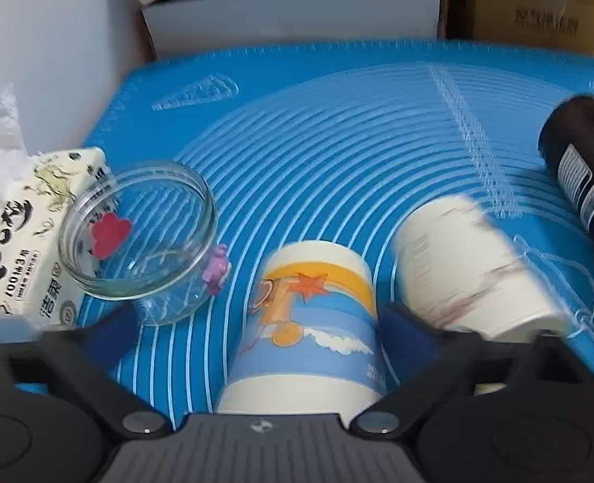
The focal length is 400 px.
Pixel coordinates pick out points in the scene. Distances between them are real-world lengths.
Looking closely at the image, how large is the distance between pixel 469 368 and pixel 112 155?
315 mm

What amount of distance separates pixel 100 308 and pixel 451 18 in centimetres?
55.7

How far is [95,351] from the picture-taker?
0.104m

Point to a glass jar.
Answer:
(140, 236)

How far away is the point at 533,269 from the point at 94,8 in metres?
0.456

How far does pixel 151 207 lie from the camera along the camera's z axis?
0.214 meters

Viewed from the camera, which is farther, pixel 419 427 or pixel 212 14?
pixel 212 14

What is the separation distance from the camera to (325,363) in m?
0.109

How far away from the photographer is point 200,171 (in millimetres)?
281

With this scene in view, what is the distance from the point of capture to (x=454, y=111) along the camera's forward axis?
30.5 cm

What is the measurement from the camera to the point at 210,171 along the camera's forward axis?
11.02 inches

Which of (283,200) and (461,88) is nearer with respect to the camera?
(283,200)

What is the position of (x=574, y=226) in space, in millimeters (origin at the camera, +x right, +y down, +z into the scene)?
(185, -6, 218)

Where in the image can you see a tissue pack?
(12, 236)

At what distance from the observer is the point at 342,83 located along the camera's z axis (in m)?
0.346

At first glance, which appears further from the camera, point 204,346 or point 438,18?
point 438,18

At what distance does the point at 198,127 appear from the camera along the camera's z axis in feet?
1.044

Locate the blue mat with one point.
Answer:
(343, 140)

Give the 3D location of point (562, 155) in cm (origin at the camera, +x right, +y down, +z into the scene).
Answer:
(17.2, -5.1, 21.1)

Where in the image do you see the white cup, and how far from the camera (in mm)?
(466, 269), 137 mm

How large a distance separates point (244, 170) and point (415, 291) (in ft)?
0.546
